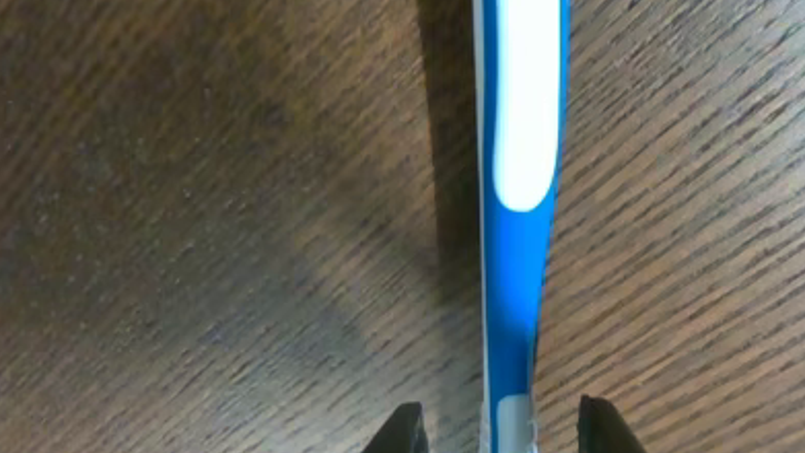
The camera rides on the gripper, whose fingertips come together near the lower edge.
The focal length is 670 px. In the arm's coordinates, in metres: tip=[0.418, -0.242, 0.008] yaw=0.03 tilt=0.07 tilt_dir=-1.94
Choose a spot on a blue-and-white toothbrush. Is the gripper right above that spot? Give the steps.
Blue-and-white toothbrush: at (513, 134)
Spot straight below the gripper: (485, 426)
Gap right in the picture ≈ 0.003 m
Gap up in the picture ≈ 0.046 m
Picture right, in the arm's axes = (cos(yaw), sin(yaw)) = (cos(0.03), sin(0.03)) = (1.000, 0.030)
Picture up, in the arm's axes = (-sin(yaw), cos(yaw)) = (-0.030, 1.000)
Move = gap right × picture right + gap up × picture up = 0.003 × (1.000, 0.030) + 0.046 × (-0.030, 1.000) = (0.002, 0.046) m
Goal = tip + move = (0.418, -0.242) + (0.002, 0.046) = (0.420, -0.196) m
Distance to move = √(0.002² + 0.046²) = 0.046 m
Lined up (within 0.02 m)? 0.046 ≥ 0.02, so no
